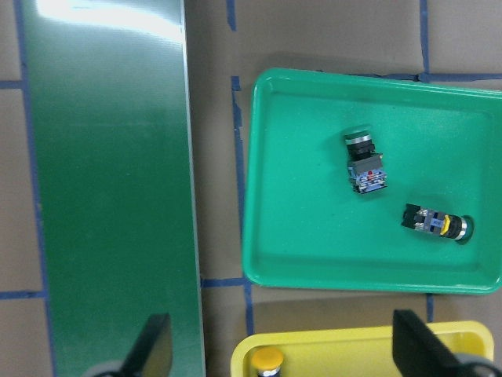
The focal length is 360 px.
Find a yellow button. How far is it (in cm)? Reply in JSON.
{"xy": [267, 359], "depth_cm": 43.5}
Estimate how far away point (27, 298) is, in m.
0.426
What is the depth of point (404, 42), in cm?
45.2
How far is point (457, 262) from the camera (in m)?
0.475
